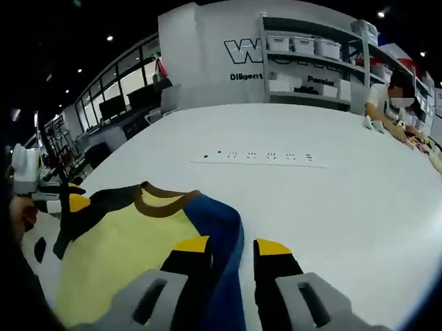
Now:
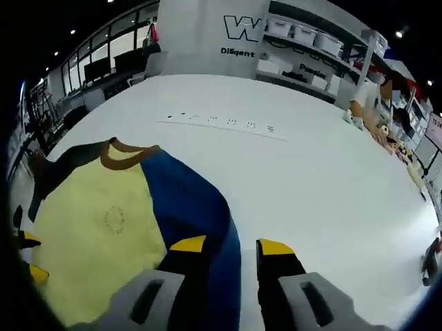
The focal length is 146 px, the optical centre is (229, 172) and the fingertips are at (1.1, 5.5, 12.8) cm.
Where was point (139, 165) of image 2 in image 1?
[183, 212]
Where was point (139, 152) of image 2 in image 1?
[179, 198]
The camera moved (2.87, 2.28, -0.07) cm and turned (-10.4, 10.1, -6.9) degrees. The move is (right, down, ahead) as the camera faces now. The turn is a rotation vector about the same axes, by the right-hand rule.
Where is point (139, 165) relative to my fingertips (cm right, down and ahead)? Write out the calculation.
Match in image 1: (183, 212)
Lens distortion: too large to triangulate
Estimated depth: about 18.4 cm
Right of the camera: about -13.1 cm
Down from the camera: about -1.0 cm
Offset = (right, down, depth) - fingertips = (-13.1, -1.0, 18.4) - (1.1, 5.5, 12.8) = (-14.2, -6.5, 5.6) cm
Is that point where the fingertips would close? no
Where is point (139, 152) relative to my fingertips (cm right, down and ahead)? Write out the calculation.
Match in image 1: (179, 198)
Lens distortion: too large to triangulate
Estimated depth: about 20.0 cm
Right of the camera: about -14.5 cm
Down from the camera: about -3.2 cm
Offset = (right, down, depth) - fingertips = (-14.5, -3.2, 20.0) - (1.1, 5.5, 12.8) = (-15.6, -8.7, 7.2) cm
Is that point where the fingertips would close? no
